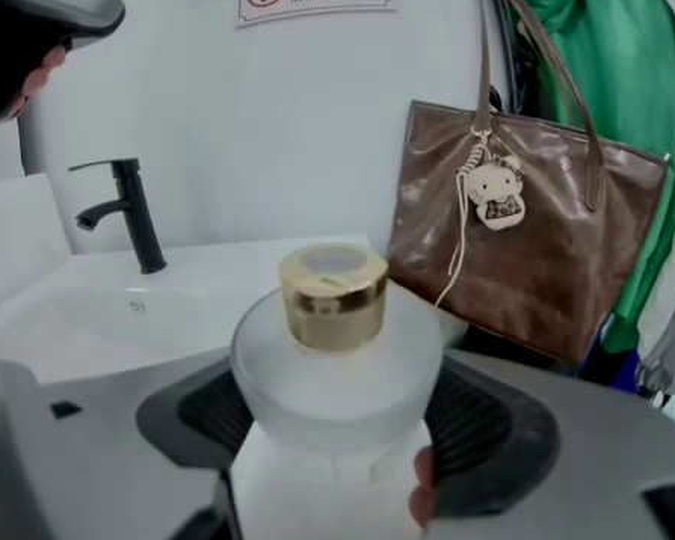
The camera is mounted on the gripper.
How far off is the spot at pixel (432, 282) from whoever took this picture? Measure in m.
About 0.309 meters from the camera.
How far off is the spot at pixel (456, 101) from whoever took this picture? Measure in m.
About 0.259 meters from the camera.
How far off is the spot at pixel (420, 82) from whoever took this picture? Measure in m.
About 0.255 meters from the camera.
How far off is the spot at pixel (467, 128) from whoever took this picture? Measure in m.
About 0.225 meters from the camera.
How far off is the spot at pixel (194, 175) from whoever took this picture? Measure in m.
About 0.339 meters from the camera.
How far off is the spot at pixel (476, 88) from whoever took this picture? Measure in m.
About 0.241 meters from the camera.
